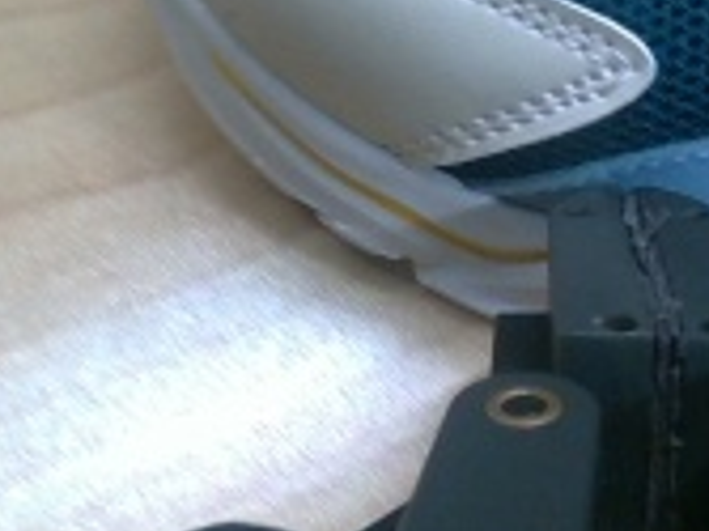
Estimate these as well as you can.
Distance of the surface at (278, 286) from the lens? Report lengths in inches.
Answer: 4.8 inches.
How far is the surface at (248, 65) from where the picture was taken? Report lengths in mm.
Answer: Estimated at 111 millimeters.
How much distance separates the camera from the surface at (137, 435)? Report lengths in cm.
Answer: 11.2 centimeters or so.
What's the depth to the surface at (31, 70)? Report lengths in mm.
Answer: Around 129 millimeters.
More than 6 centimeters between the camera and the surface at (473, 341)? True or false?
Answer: true
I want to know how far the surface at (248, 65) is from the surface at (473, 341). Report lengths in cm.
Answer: About 4.2 centimeters, straight-line.
